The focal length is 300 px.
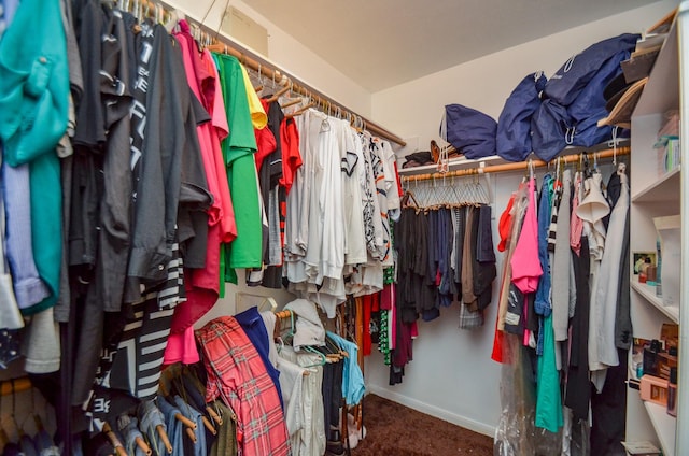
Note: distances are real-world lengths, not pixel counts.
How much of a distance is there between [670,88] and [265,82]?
5.28 feet

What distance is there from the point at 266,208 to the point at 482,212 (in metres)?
1.34

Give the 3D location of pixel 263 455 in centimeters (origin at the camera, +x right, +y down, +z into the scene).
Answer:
(-30, 84, 112)

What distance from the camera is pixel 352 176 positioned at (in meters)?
1.49

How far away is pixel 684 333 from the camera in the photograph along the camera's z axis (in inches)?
27.2

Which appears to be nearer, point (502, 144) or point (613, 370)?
point (613, 370)

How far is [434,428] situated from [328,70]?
2701 mm

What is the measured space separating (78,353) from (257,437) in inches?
28.5

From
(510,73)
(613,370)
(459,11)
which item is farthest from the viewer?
(510,73)

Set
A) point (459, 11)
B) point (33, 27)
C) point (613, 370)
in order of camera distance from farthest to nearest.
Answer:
point (459, 11)
point (613, 370)
point (33, 27)

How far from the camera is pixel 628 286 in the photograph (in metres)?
1.28

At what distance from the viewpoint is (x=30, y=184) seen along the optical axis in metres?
0.60

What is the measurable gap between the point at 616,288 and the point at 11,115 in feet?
6.48

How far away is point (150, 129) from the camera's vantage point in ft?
2.46

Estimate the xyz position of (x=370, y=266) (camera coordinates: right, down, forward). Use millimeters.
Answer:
(144, 208, 1651)

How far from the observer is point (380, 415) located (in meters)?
2.29

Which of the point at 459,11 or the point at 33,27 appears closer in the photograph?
the point at 33,27

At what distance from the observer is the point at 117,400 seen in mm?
805

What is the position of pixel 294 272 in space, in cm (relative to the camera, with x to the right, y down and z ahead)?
(-23, 21, 142)

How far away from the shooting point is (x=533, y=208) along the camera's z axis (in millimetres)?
1573

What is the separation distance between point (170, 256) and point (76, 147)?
308mm

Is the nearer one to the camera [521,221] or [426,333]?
[521,221]

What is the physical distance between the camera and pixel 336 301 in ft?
5.28
